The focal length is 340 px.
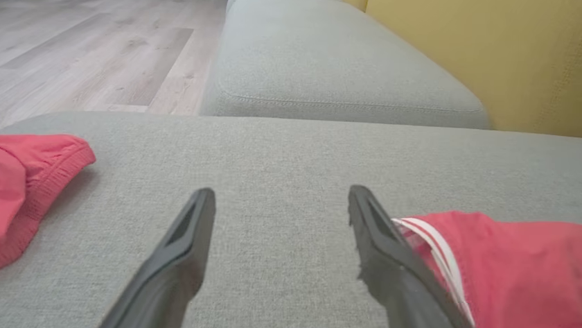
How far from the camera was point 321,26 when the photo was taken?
938 mm

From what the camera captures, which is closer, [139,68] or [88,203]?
[88,203]

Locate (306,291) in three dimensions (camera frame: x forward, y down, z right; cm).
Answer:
(21.9, 8.3, 1.0)

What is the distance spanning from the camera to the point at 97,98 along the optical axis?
1.267m

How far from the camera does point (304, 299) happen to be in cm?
21.4

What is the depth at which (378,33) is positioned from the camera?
990 mm

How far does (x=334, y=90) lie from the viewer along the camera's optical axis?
62.3 cm

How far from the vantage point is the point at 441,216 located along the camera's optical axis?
22.6 centimetres

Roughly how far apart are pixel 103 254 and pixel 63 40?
6.792ft

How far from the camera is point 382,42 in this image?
34.72 inches

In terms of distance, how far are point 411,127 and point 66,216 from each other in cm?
40.8

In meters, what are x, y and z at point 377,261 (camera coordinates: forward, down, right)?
(0.081, 0.023, 0.021)

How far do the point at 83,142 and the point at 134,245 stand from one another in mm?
117

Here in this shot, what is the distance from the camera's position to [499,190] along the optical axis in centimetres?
33.3

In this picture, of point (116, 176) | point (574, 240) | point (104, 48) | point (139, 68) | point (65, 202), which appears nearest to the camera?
point (574, 240)

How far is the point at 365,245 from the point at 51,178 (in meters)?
0.258

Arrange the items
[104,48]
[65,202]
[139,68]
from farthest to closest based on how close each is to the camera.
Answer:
[104,48] → [139,68] → [65,202]

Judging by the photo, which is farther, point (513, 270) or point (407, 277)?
point (513, 270)

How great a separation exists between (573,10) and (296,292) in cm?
66.9

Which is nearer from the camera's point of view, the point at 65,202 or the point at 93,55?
the point at 65,202

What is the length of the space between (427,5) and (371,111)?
23.54 inches

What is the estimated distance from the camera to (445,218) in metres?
0.222

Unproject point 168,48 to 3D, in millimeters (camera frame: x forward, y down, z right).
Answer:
(1856, -640, -683)
